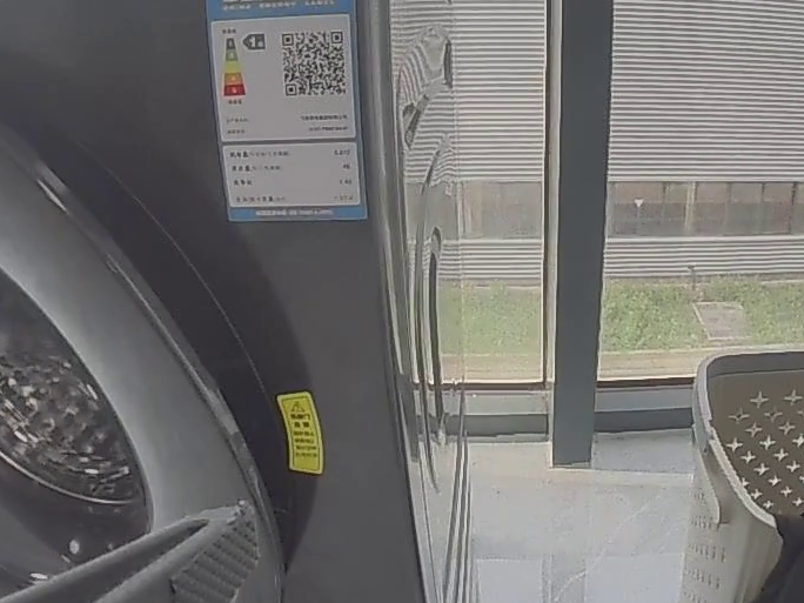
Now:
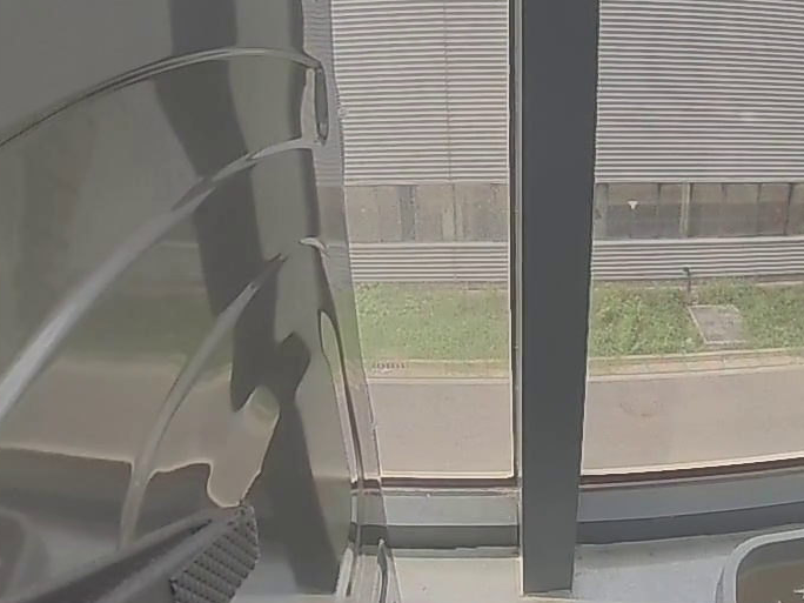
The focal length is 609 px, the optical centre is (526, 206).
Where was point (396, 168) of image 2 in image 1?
[463, 125]
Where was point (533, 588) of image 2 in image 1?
[559, 462]
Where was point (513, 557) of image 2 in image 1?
[543, 441]
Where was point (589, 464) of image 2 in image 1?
[604, 373]
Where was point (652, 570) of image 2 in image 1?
[655, 451]
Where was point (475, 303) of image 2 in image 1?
[519, 230]
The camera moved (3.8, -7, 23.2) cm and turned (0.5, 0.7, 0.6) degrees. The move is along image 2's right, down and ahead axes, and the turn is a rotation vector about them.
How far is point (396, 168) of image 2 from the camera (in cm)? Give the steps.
Match in image 1: (463, 125)
Lens distortion: small
Corrected for the turn = (463, 125) rotated by (-0.5, -0.7, -0.6) degrees = (455, 131)
Shift in x = 455 − 396 = 59 px
Pixels from centre = 455 − 526 = -71 px
Depth = (focal length × move right − pixels from centre × move ahead) / shift = (609 × 3.8 − (-71) × 23.2) / 59 = (2314.2 − (-1647.2)) / 59 = 3961.4 / 59 = 67.1 cm
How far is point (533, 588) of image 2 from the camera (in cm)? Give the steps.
Match in image 1: (559, 462)
Lens distortion: too large to triangulate
Depth ≈ 69.5 cm
